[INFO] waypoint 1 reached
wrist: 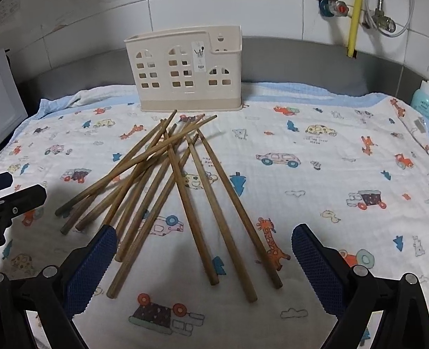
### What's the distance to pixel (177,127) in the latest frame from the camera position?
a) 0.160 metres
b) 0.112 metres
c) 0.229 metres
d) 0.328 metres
d

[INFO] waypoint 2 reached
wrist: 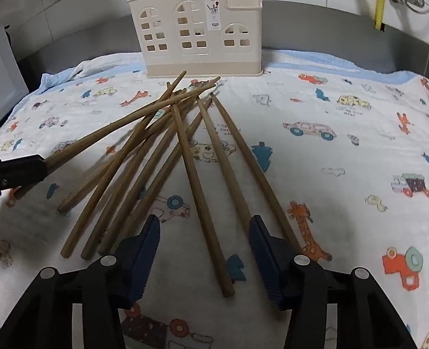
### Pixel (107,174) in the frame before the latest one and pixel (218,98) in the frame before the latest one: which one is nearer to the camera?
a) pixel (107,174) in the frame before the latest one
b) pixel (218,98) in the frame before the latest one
a

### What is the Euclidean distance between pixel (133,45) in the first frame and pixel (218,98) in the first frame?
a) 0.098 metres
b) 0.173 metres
b

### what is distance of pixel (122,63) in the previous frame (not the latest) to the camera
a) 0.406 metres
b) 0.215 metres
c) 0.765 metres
a

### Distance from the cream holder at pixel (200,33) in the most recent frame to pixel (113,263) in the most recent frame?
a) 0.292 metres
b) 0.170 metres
a

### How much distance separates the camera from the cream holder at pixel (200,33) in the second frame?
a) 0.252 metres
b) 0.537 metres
a

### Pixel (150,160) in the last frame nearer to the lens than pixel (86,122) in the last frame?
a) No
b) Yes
b

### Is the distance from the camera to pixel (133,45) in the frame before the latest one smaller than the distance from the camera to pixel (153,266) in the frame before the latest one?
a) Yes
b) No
b

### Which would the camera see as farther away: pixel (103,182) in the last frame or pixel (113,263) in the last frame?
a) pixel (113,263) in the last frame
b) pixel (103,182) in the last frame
b

